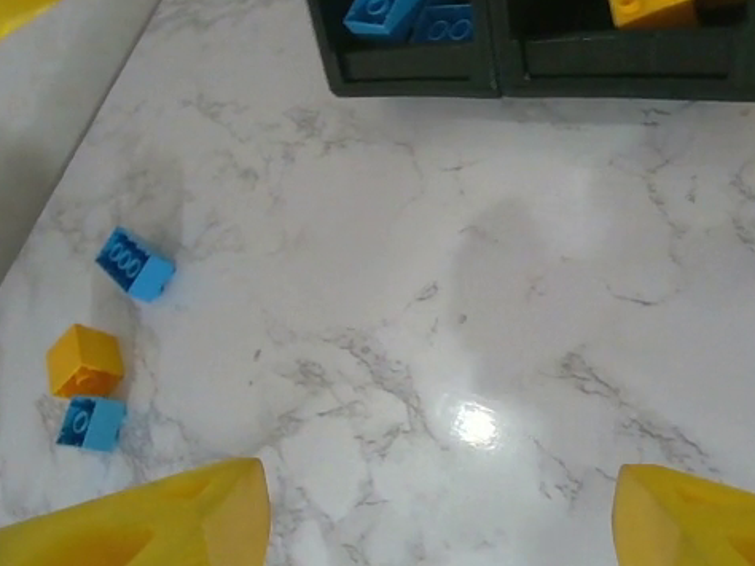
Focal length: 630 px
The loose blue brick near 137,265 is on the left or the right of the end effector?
left
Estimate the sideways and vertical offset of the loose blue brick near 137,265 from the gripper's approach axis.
left by 21 cm, down by 11 cm
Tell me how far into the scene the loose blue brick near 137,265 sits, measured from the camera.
43 cm
